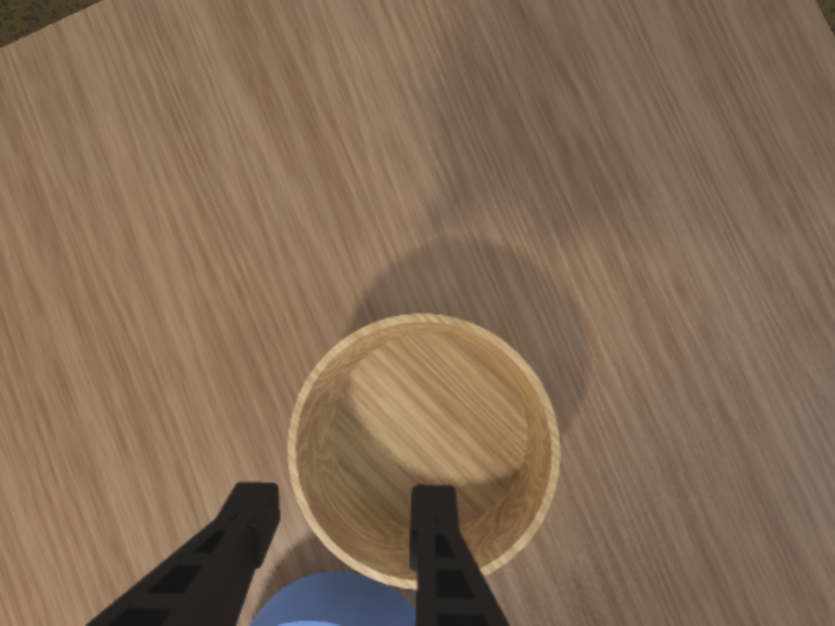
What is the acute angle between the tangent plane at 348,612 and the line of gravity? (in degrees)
0
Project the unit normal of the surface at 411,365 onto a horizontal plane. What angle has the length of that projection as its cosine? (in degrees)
90
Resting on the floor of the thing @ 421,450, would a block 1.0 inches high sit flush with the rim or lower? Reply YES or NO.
YES
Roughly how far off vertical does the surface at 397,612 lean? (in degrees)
0
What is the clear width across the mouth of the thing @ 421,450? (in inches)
3.8
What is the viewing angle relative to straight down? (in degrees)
5
